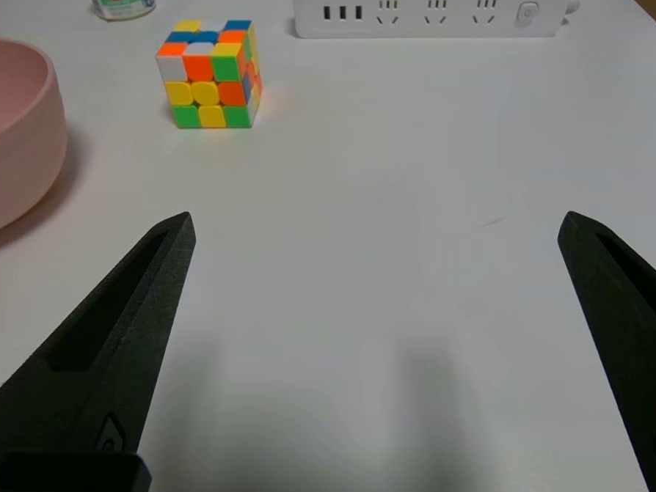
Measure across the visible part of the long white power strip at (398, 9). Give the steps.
Physical size ≈ 24.1 cm
Opposite edges: (293, 9), (568, 9)
Size in the image = 568 − 293 = 275 px
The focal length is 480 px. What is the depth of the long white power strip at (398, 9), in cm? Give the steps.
Depth = focal length × physical size ÷ size in the image = 480 × 24.1 ÷ 275 = 42.1 cm
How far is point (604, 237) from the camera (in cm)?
10.3
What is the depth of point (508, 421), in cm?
20.0
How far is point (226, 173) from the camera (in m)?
0.317
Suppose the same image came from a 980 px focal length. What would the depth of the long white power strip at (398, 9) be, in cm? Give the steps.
Depth = focal length × physical size ÷ size in the image = 980 × 24.1 ÷ 275 = 85.9 cm
